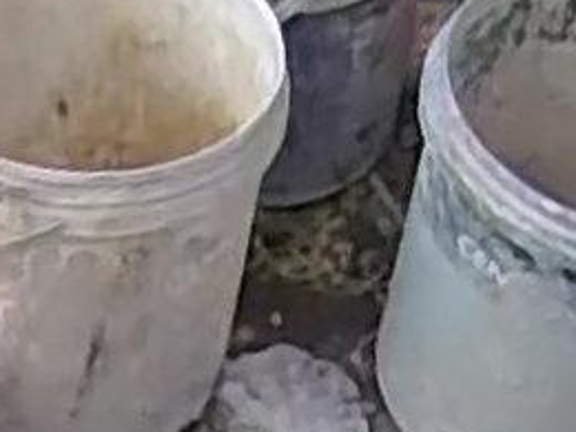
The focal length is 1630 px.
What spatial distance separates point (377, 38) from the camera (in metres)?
1.57

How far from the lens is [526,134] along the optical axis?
1.51 metres

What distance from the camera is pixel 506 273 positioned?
4.146ft

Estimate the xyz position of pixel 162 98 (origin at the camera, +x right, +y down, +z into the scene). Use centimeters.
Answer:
(-11.5, -10.8, 150.1)

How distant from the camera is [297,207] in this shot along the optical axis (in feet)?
5.60

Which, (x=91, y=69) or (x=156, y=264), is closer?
(x=156, y=264)

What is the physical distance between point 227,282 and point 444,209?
7.29 inches

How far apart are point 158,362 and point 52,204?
21.7cm

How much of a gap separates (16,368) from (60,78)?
0.29m

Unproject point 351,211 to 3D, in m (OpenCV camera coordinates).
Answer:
(0.065, -0.005, 1.693)

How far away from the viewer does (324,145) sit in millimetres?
1656

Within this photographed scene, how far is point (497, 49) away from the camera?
139.0cm

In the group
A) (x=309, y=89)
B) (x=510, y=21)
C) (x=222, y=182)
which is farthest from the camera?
(x=309, y=89)

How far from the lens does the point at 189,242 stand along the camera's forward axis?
1.28m

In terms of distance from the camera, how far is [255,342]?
1592 millimetres

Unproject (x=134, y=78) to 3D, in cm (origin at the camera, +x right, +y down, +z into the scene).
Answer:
(-14.2, -12.7, 150.2)

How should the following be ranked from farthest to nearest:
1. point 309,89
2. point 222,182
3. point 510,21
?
1. point 309,89
2. point 510,21
3. point 222,182

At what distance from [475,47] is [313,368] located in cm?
35.4

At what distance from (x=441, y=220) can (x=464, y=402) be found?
7.14 inches

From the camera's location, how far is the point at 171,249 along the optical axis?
1276mm

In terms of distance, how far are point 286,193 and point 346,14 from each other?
0.887ft

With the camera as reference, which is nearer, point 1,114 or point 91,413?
point 91,413

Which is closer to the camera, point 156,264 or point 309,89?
point 156,264
